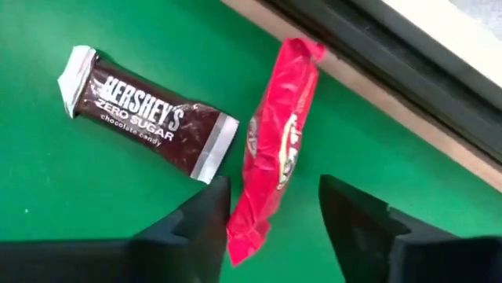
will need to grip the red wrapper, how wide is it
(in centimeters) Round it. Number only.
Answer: 2
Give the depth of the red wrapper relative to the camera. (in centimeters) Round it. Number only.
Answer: 8
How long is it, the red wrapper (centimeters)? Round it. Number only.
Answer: 8
